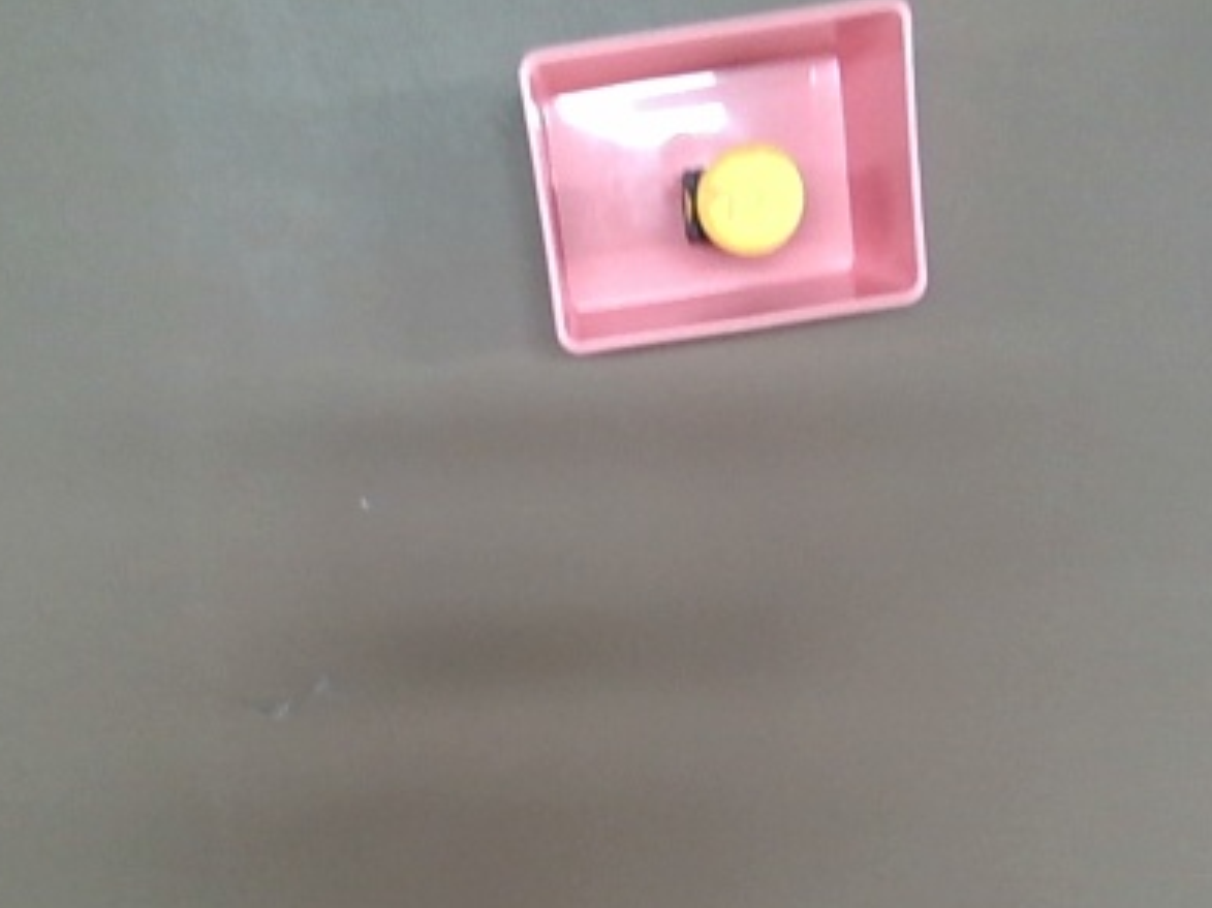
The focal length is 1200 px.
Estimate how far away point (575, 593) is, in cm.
56.7
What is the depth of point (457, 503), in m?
0.552
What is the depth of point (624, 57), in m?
0.449
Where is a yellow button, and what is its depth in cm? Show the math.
Location: (745, 202)
Endpoints: (695, 199), (804, 199)
Apparent size = 804 - 695 = 109 px
Real size ≈ 4.0 cm
Distance = focal length × real size / apparent size = 1200 × 4.0 / 109 = 44.0 cm
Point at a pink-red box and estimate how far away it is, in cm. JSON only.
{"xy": [894, 156], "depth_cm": 46.2}
